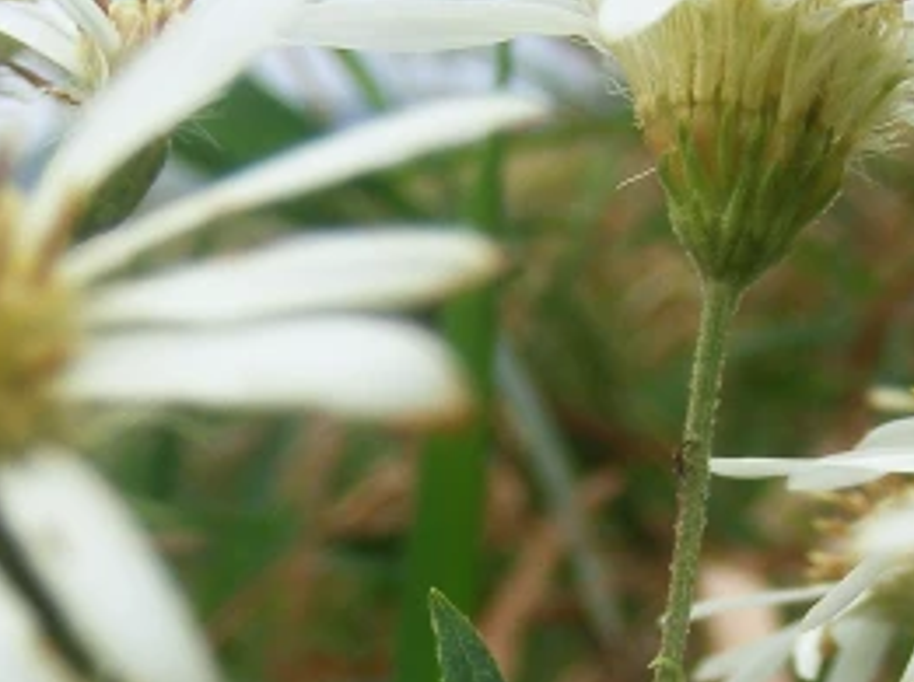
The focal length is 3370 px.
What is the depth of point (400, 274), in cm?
6.5
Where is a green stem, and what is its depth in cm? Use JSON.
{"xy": [670, 620], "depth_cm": 8.9}
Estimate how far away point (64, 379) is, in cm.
6.7
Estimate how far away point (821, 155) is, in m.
0.094
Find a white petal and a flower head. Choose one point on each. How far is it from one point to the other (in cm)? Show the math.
White petal: at (309, 173), depth ≈ 7.0 cm
Flower head: at (740, 47), depth ≈ 9.4 cm
Offset in the image plane ≈ 1.5 cm
Depth offset = 9.4 - 7.0 = 2.4 cm
Distance = sqrt(offset in the image plane^2 + depth offset^2) = sqrt(1.5^2 + 2.4^2) = 2.8 cm
